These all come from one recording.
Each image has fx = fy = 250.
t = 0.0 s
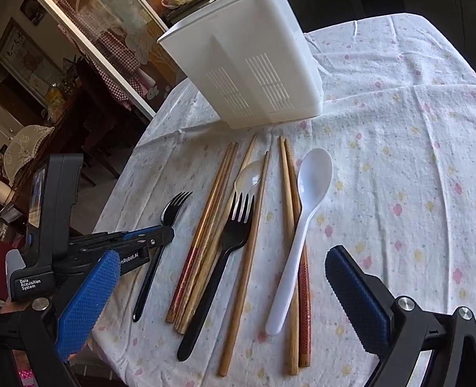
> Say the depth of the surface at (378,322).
6.6 cm
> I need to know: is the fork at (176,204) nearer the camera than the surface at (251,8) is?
nope
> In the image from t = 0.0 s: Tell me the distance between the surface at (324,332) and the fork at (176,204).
22.3 cm
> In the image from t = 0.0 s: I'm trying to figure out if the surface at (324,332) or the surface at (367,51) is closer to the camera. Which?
the surface at (324,332)
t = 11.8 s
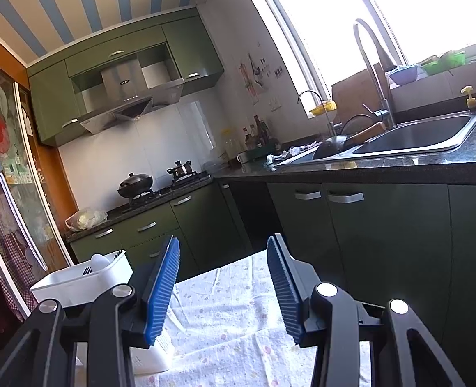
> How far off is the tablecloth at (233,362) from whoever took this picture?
24.3 cm
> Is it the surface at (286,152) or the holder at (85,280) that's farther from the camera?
the surface at (286,152)
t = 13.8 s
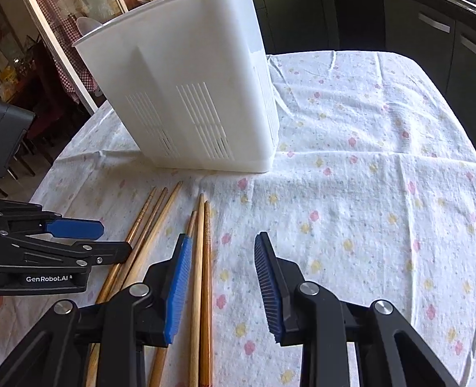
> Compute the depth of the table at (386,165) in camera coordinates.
18.9 cm
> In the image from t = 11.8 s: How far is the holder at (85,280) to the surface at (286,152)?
114.0 cm
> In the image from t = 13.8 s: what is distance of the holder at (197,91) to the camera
16.3 cm
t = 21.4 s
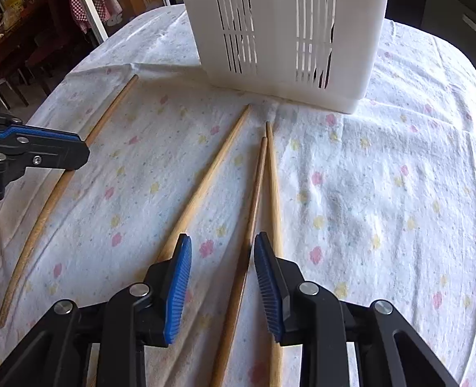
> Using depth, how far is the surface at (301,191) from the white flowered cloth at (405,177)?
7.9 cm
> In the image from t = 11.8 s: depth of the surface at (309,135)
157.7 cm
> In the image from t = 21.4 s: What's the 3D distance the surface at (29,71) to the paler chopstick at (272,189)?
307.8 cm
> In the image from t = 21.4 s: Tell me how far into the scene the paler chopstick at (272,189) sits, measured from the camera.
15.1 cm
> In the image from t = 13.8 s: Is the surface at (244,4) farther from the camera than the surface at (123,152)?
nope
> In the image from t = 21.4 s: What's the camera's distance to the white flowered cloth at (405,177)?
14.7 cm
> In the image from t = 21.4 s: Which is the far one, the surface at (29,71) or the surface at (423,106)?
the surface at (29,71)
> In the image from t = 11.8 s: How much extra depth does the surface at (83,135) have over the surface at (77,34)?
52.6 cm
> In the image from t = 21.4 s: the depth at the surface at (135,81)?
23.3 cm
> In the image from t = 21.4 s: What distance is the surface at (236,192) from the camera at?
15.5 cm
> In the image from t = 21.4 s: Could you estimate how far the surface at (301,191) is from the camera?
15.1 cm
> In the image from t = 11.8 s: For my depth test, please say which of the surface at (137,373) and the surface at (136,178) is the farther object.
the surface at (136,178)
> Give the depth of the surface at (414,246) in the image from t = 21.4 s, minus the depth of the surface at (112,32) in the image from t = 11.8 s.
-160.4 cm
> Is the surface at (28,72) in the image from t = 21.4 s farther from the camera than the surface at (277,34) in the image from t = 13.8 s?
yep
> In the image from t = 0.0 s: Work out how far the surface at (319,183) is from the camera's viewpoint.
22.2 cm
